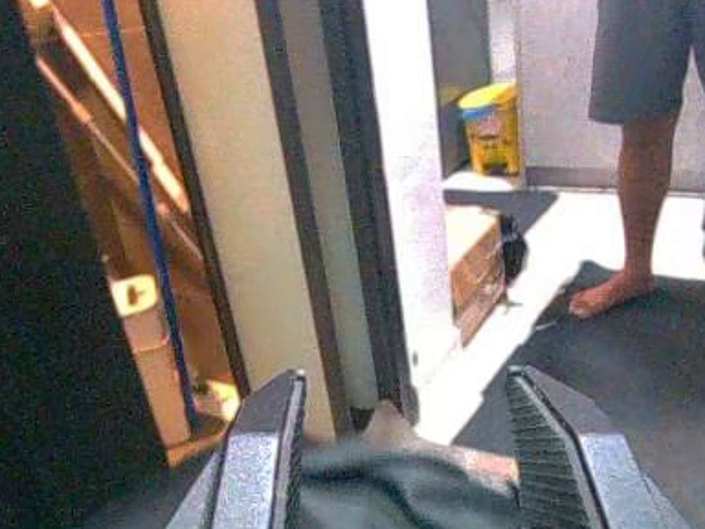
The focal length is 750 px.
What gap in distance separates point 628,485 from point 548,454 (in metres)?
0.012

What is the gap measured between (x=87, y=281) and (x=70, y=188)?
0.196 feet

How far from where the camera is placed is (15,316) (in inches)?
16.96

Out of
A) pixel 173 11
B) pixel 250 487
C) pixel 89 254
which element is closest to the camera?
pixel 250 487

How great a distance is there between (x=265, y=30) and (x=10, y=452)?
2.068 ft

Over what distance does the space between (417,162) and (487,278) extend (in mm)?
364

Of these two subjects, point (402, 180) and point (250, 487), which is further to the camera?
point (402, 180)

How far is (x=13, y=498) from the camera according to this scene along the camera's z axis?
43.5 centimetres

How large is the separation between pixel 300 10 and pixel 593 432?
0.959 meters

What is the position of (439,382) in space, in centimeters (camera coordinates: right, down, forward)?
(14.7, 20.1, 126.0)

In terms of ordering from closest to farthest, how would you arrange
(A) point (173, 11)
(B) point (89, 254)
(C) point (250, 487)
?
(C) point (250, 487) → (B) point (89, 254) → (A) point (173, 11)

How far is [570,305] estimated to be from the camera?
1.427 metres

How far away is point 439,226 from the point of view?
1.231 meters

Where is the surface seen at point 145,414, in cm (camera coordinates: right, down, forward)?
(-14.6, 10.6, 51.9)

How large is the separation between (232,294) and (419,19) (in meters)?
0.499

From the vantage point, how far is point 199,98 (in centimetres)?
102.0

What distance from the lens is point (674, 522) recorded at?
0.079 m

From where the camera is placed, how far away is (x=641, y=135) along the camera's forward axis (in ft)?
4.317

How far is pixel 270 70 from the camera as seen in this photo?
93.0 centimetres

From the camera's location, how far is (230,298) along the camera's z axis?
1140 millimetres

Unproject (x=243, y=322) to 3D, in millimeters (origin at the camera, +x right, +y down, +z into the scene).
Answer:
(-168, 90, 1141)
